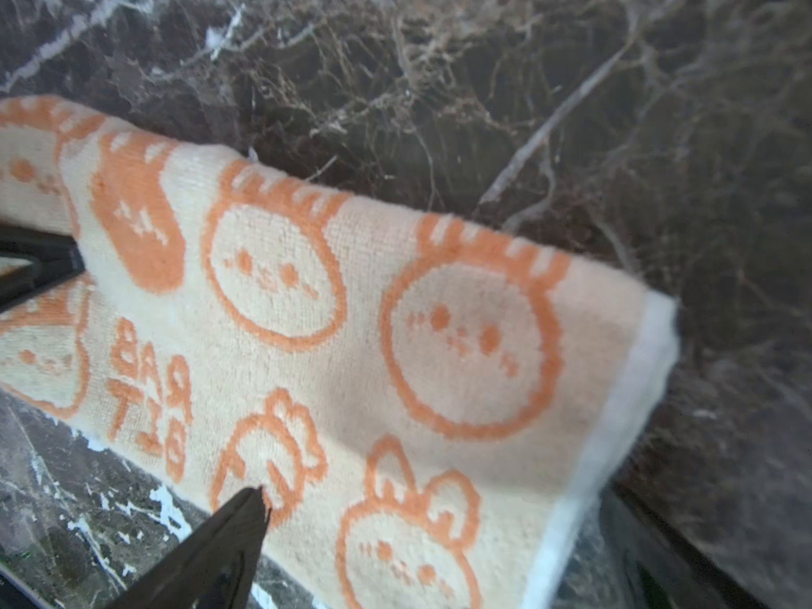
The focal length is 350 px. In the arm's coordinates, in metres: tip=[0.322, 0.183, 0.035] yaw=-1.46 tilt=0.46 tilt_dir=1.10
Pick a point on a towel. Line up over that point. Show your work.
Towel: at (327, 346)
Spot straight below the gripper: (433, 495)
Error right in the image ≈ -0.034 m
Error up in the image ≈ 0.037 m
Image right, in the arm's axes = (cos(yaw), sin(yaw)) = (cos(-1.46), sin(-1.46)) = (0.111, -0.994)
Image up, in the arm's axes = (-sin(yaw), cos(yaw)) = (0.994, 0.111)
Move = error right × image right + error up × image up = -0.034 × (0.111, -0.994) + 0.037 × (0.994, 0.111) = (0.033, 0.038) m
Target = tip + move = (0.322, 0.183) + (0.033, 0.038) = (0.355, 0.221) m
Length of the move = √(0.033² + 0.038²) = 0.050 m
Lined up before moving (within 0.02 m)? 0.050 ≥ 0.02, so no
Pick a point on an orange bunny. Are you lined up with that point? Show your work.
Orange bunny: at (407, 532)
Spot straight below the gripper: (433, 495)
Error right in the image ≈ -0.009 m
Error up in the image ≈ -0.015 m
Image right, in the arm's axes = (cos(yaw), sin(yaw)) = (cos(-1.46), sin(-1.46)) = (0.111, -0.994)
Image up, in the arm's axes = (-sin(yaw), cos(yaw)) = (0.994, 0.111)
Move = error right × image right + error up × image up = -0.009 × (0.111, -0.994) + (-0.015) × (0.994, 0.111) = (-0.016, 0.007) m
Target = tip + move = (0.322, 0.183) + (-0.016, 0.007) = (0.306, 0.190) m
Length of the move = √((-0.016)² + 0.007²) = 0.017 m
Lined up (within 0.02 m)? 0.017 < 0.02, so yes
